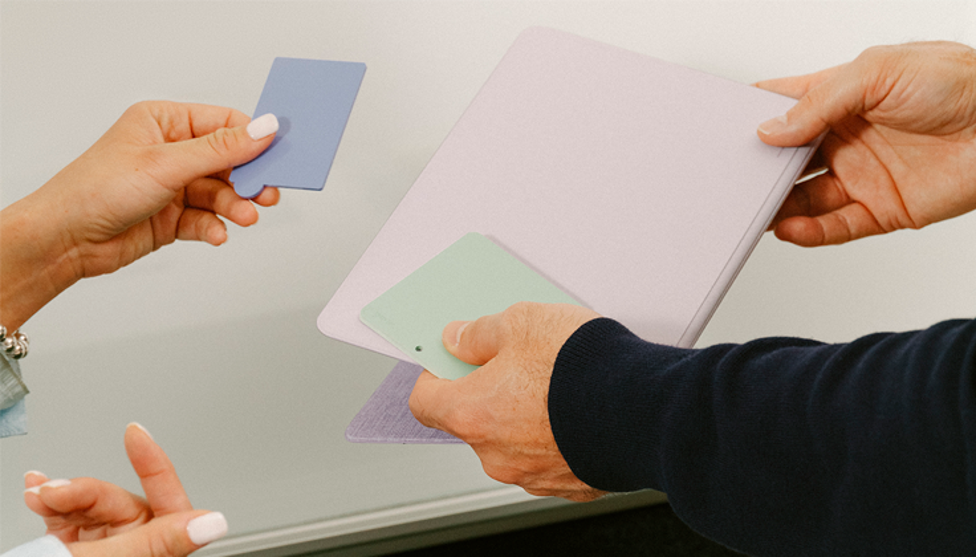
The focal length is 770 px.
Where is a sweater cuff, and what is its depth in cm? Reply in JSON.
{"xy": [608, 406], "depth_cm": 36.9}
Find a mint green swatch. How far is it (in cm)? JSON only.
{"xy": [455, 299], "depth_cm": 41.8}
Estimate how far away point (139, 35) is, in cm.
63.1
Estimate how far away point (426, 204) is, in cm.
44.9
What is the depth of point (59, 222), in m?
0.48
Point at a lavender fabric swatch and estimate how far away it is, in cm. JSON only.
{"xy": [394, 414], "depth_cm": 47.2}
